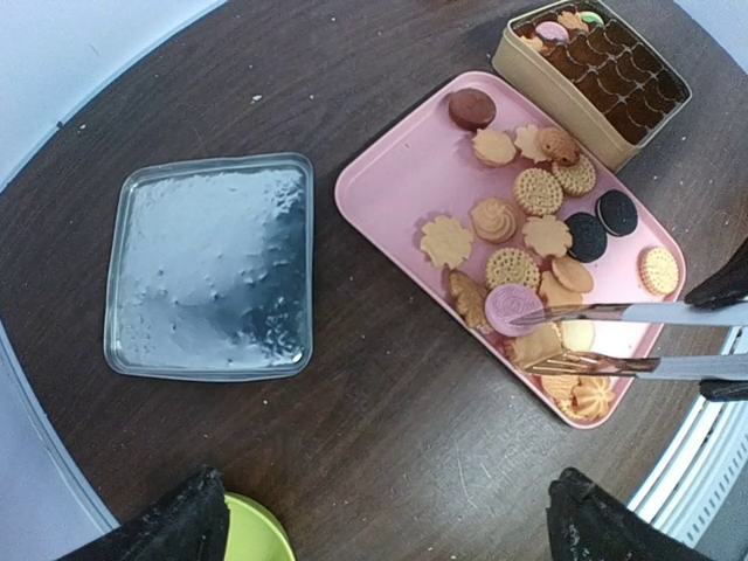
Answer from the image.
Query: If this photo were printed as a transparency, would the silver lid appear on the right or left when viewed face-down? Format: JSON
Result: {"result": "right"}
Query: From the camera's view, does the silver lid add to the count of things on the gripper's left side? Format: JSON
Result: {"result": "yes"}
